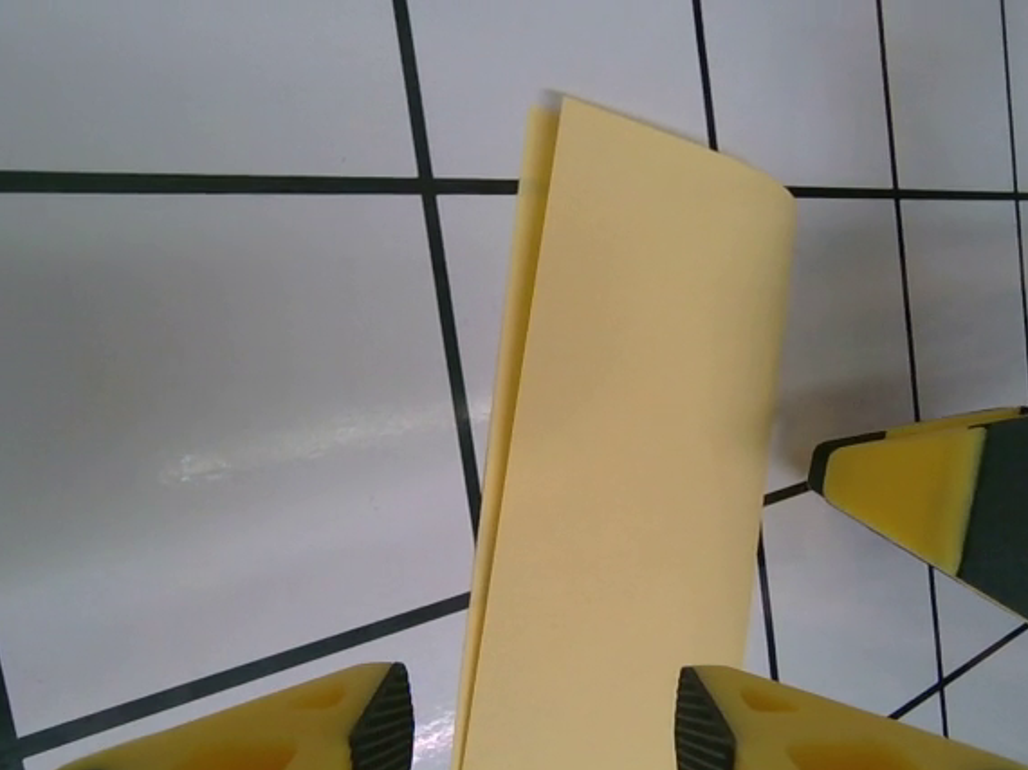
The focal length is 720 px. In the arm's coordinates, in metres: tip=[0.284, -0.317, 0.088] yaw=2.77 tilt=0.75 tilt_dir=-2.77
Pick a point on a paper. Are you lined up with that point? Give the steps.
Paper: at (651, 275)
Spot straight below the gripper: (342, 596)
Gap right in the image: about 0.090 m
Gap up in the image: about 0.084 m
Image right, in the arm's axes = (cos(yaw), sin(yaw)) = (cos(2.77), sin(2.77)) = (-0.932, 0.363)
Image up, in the arm's axes = (-sin(yaw), cos(yaw)) = (-0.363, -0.932)
Move = gap right * image right + gap up * image up = 0.090 * (-0.932, 0.363) + 0.084 * (-0.363, -0.932) = (-0.114, -0.046) m
New position = tip + move = (0.284, -0.317) + (-0.114, -0.046) = (0.170, -0.363) m
Distance to move = sqrt((-0.114)^2 + (-0.046)^2) = 0.123 m
Lined up (within 0.02 m)? 0.123 >= 0.02, so no
